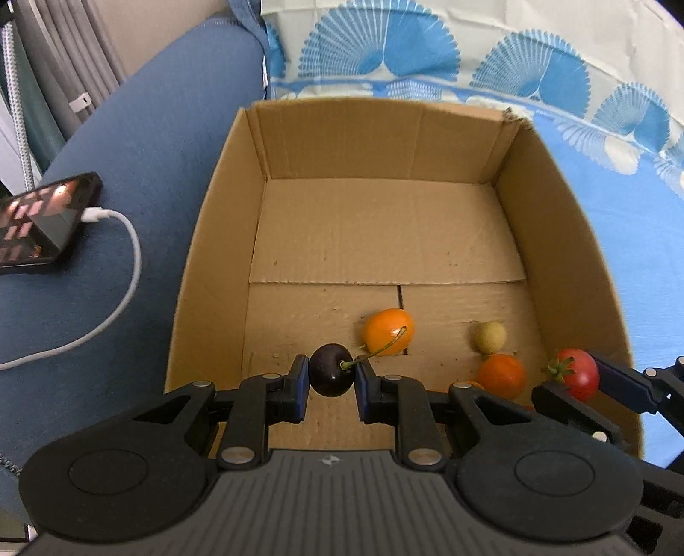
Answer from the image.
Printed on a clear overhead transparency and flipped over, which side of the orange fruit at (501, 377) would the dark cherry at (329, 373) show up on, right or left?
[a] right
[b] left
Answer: a
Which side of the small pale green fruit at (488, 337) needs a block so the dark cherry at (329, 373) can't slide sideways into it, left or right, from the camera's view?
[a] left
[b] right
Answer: a
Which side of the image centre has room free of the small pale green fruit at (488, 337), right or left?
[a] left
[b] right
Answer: a
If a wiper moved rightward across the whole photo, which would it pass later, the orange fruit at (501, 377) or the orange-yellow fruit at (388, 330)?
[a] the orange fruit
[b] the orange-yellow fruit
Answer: a
